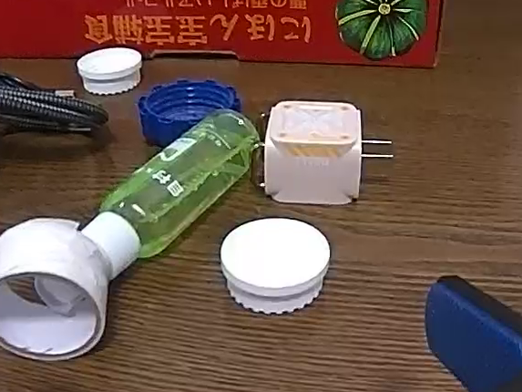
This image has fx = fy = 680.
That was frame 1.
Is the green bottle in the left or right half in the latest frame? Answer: Left
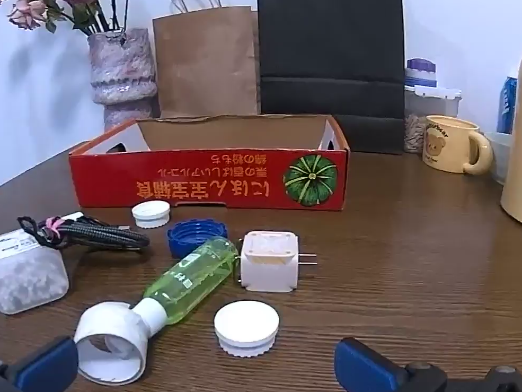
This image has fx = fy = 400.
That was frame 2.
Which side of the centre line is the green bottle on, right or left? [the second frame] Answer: Left
